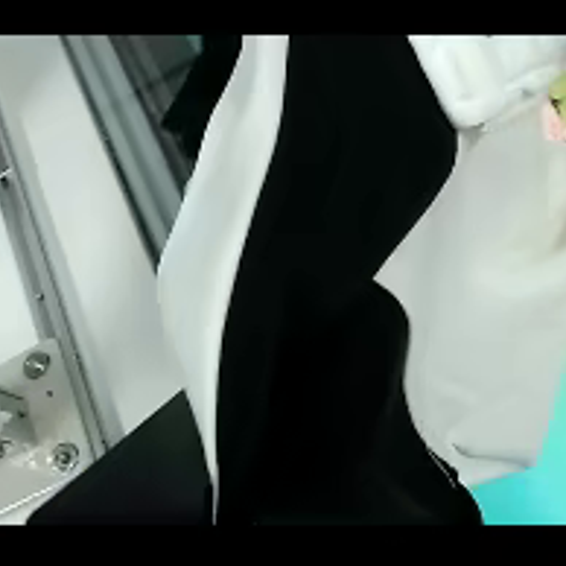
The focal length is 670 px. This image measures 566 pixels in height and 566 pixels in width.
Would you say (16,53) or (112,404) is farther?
(16,53)

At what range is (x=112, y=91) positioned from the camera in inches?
23.74

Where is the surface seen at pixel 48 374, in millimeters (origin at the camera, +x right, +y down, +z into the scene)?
(-173, 68, 479)

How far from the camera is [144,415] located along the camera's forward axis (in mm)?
459

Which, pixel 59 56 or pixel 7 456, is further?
pixel 59 56

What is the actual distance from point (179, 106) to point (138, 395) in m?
0.25

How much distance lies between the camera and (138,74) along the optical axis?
602 mm

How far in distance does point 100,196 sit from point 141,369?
164 millimetres

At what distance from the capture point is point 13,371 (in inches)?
19.04

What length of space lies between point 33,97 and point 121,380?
30.9 centimetres

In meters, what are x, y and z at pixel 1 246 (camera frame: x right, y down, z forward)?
(-0.238, -0.031, 0.552)

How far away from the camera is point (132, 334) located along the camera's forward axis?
0.49 metres

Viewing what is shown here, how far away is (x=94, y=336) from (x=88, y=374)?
0.03 meters

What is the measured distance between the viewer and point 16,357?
19.25 inches

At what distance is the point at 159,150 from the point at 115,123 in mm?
58

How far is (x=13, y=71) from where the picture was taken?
64.3cm

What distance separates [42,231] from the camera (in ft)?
1.80

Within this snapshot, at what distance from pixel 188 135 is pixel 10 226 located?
0.17 meters

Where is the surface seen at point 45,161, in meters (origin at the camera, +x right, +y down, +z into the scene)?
(-0.210, -0.108, 0.583)

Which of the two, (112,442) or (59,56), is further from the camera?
(59,56)

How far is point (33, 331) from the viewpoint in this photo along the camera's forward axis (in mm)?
506
